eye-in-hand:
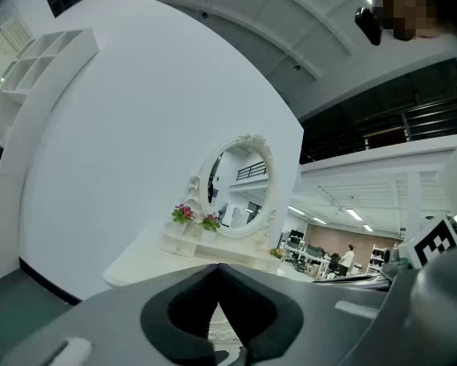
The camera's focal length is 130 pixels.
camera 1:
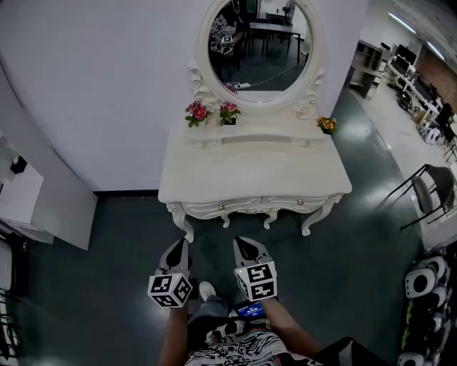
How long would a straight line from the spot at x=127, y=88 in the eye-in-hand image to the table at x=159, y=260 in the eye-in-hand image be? 101.9 cm
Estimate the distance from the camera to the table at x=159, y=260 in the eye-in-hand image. 43.7 cm
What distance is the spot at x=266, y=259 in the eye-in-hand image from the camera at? 70.5 cm
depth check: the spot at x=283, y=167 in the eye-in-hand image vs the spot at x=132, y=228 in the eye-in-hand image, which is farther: The spot at x=283, y=167 in the eye-in-hand image
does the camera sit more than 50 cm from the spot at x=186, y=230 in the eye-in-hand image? Yes
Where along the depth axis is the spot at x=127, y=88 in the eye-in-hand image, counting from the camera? 63.8 cm
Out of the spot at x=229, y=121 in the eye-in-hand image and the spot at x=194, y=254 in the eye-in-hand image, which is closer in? The spot at x=194, y=254 in the eye-in-hand image
